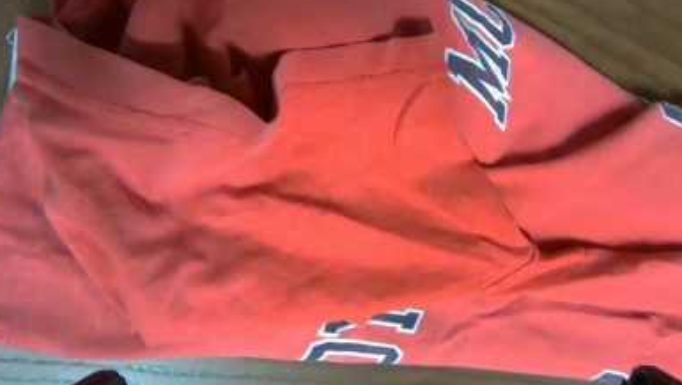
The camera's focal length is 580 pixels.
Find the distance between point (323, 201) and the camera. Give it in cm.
23 centimeters
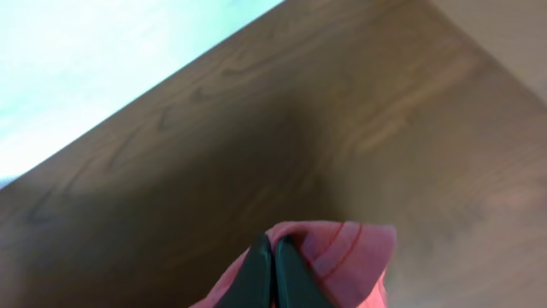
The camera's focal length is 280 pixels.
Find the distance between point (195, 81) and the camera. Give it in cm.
55 centimeters
